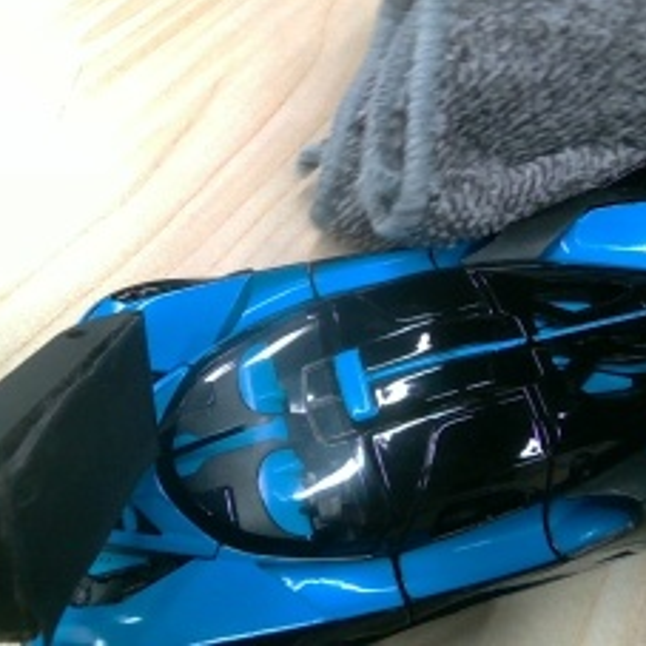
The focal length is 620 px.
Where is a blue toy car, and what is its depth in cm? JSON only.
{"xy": [411, 396], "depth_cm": 9.4}
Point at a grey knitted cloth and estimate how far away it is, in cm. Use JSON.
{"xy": [547, 69], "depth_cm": 11.8}
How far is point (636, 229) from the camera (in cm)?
12.0
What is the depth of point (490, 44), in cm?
11.6
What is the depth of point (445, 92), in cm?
11.6
